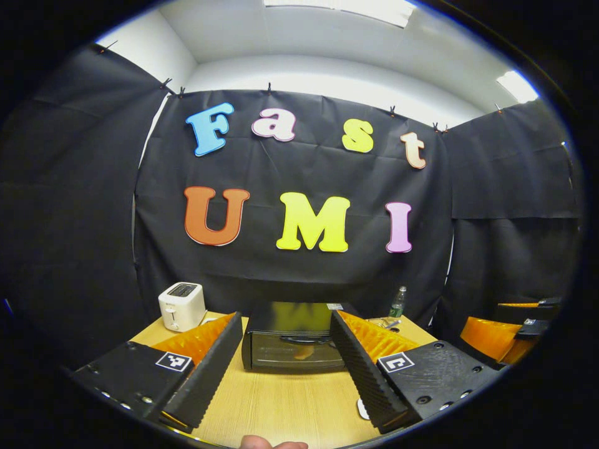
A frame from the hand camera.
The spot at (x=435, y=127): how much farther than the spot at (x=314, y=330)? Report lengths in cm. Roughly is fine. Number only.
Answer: 53
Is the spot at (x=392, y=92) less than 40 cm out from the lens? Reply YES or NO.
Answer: NO
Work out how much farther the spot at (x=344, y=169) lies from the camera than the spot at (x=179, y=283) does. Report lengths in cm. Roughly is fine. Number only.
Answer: 28
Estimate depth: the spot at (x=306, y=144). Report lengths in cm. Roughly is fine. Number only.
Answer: 87
